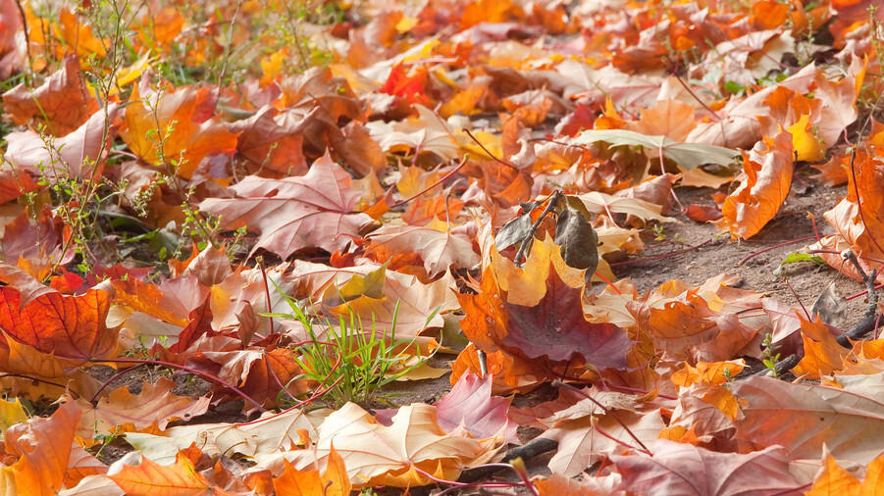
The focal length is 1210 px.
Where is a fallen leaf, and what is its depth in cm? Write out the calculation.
Location: (295, 209)
Opposite edges: (201, 209), (366, 215)
Apparent size = √((366 - 201)² + (215 - 209)²) = 165 px
Physical size ≈ 15.3 cm
Depth = focal length × physical size / apparent size = 1210 × 15.3 / 165 = 112.2 cm
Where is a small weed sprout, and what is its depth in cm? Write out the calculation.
Location: (349, 353)
Opposite edges: (267, 315), (414, 369)
Apparent size = √((414 - 267)² + (369 - 315)²) = 157 px
Physical size ≈ 11.8 cm
Depth = focal length × physical size / apparent size = 1210 × 11.8 / 157 = 90.9 cm
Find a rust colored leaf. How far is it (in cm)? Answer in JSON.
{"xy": [715, 484], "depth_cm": 71.6}
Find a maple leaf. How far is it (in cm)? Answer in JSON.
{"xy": [835, 415], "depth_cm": 74.0}
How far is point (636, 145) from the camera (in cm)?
121.0
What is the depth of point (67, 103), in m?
1.239
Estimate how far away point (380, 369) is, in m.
0.924
